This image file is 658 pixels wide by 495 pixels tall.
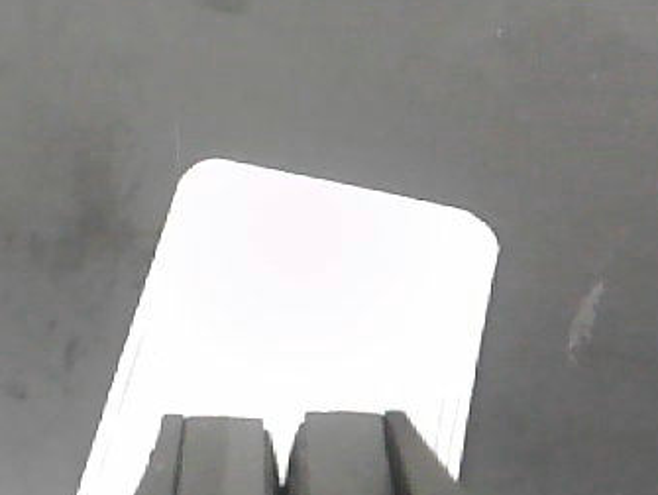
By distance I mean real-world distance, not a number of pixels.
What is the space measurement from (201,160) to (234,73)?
51 mm

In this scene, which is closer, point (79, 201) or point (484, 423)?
point (484, 423)

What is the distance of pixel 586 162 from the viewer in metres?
0.463

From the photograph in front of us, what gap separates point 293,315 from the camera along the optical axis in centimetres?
42.5

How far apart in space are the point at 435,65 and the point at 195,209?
0.141 metres

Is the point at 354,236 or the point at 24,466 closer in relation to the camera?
the point at 24,466

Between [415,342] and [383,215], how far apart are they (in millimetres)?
62

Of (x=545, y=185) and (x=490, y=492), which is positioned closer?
(x=490, y=492)

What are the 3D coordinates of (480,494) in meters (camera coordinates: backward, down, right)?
(-0.402, 0.100, 0.061)

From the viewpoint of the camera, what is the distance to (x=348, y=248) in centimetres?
43.9

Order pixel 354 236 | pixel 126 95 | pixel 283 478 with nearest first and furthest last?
pixel 283 478 < pixel 354 236 < pixel 126 95

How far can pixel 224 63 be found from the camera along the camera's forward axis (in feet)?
1.587

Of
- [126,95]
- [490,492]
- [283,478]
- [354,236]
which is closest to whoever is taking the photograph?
[283,478]

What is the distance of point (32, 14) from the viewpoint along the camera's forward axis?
0.495 meters

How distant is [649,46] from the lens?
489 mm

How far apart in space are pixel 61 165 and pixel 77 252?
47 millimetres

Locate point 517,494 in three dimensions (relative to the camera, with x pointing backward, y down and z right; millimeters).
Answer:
(-402, 99, 76)

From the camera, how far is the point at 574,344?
0.427 m

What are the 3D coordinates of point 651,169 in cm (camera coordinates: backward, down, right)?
(-46.2, -3.6, 14.9)

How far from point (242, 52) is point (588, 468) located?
0.253m

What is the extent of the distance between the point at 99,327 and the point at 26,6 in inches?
7.23

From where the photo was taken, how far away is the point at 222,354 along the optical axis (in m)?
0.417

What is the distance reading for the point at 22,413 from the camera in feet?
1.353
